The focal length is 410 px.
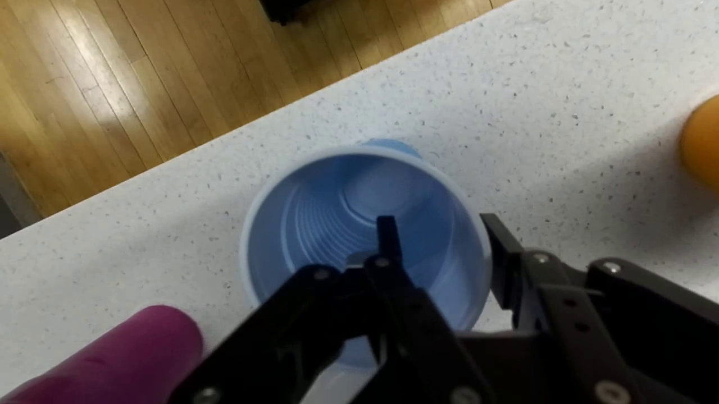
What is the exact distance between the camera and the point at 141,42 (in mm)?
1113

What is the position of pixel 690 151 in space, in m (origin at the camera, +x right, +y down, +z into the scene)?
(0.181, -0.028, 0.227)

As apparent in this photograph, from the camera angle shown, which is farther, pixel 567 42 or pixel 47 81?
pixel 47 81

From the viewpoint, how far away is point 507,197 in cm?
25.8

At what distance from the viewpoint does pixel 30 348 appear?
0.333 m

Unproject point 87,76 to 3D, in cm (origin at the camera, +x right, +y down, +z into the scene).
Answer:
(-76.8, -35.3, 115.3)

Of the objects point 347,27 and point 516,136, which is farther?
point 347,27

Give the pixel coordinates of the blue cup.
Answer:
(314,191)

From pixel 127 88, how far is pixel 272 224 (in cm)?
120.1

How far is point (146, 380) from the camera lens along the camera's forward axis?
25.0 cm

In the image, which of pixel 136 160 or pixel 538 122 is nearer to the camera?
pixel 538 122

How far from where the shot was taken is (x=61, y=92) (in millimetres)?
1173

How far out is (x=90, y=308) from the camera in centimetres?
31.6

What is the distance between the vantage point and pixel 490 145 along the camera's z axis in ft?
0.823

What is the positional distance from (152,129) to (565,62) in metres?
1.189

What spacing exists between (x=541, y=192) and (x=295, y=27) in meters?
0.967

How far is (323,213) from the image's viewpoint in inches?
7.97

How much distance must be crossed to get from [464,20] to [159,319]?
3.254 ft
